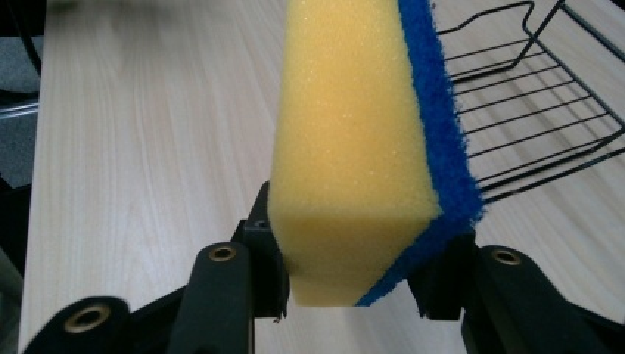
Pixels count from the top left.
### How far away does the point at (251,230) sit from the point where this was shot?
7.6 cm

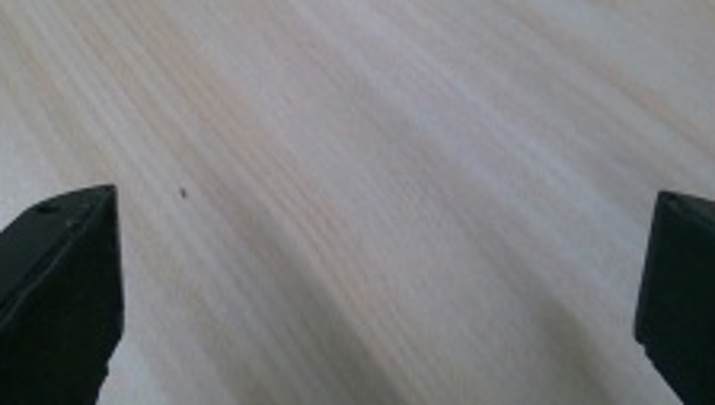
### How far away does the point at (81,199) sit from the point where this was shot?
8.9 cm

